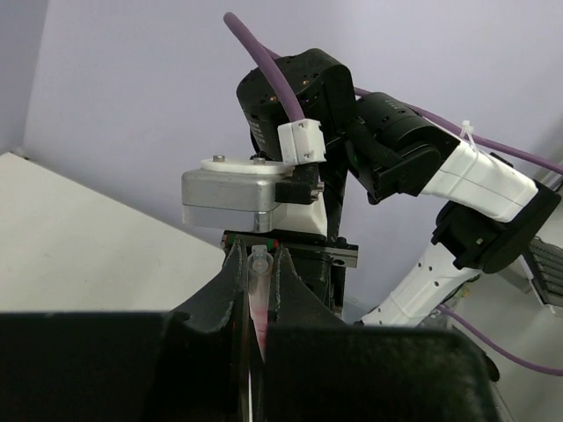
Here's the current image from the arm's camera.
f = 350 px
From this vantage point, how far off is point 309,92? Depth: 8.1 inches.
How far back from the lens is point 559,108? It's 26.3 inches away.
From the camera, how far is point 24,158? Estimated at 28.8 inches.
